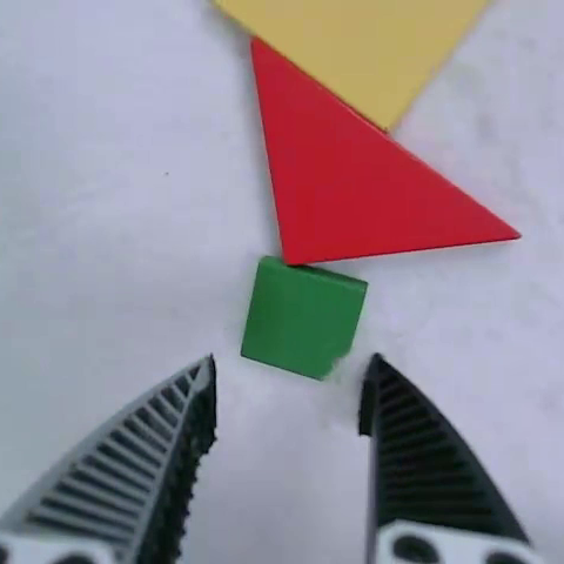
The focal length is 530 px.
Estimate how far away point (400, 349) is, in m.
0.170
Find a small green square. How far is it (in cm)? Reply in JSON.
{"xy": [302, 319], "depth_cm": 16.3}
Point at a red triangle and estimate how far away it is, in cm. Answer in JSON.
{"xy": [358, 189], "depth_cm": 15.2}
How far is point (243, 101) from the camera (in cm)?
16.0
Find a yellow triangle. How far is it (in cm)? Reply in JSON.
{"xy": [358, 40], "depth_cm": 14.0}
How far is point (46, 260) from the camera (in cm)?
19.6
